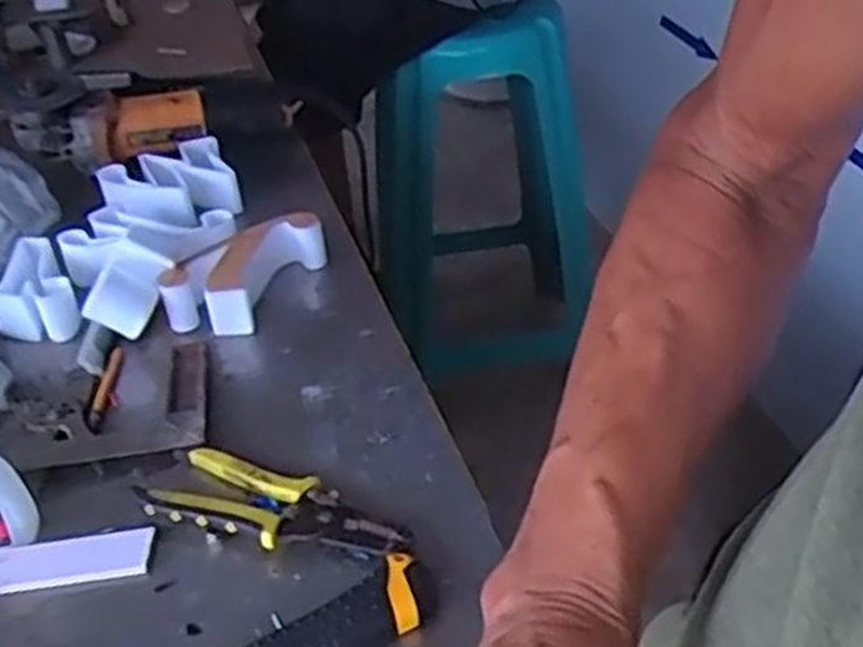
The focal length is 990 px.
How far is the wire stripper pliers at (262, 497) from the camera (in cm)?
60.1
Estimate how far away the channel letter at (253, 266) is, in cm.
78.7
